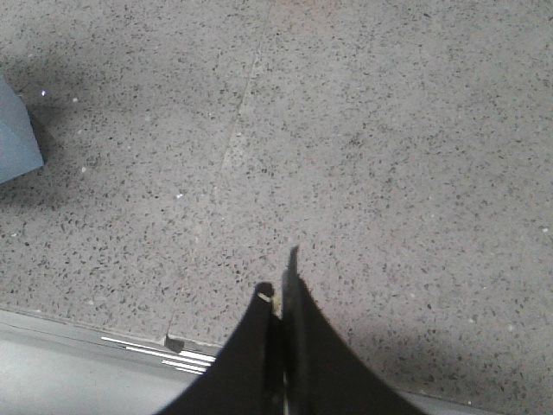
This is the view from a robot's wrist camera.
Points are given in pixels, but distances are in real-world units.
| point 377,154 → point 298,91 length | 75 mm. |
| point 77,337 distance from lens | 246 mm. |
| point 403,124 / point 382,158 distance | 31 mm. |
